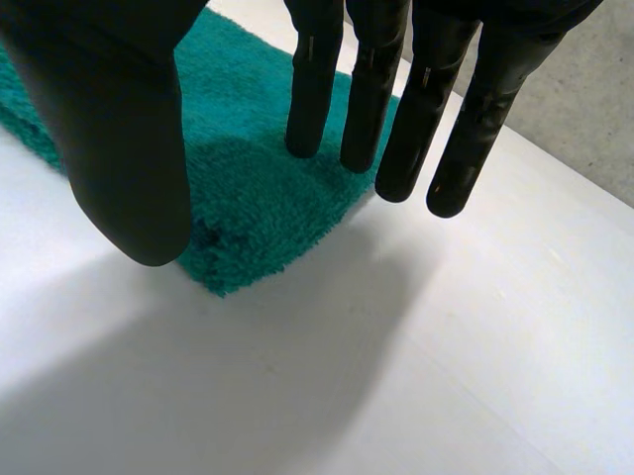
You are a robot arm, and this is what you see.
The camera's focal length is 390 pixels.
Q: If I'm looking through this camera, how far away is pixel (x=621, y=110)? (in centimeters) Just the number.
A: 51
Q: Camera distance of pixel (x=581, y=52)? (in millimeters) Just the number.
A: 515
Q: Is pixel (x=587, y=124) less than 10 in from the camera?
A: No
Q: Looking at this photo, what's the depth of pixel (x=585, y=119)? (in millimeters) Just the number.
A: 536
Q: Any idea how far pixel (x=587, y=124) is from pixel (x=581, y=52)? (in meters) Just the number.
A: 0.09
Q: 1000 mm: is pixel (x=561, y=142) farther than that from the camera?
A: No
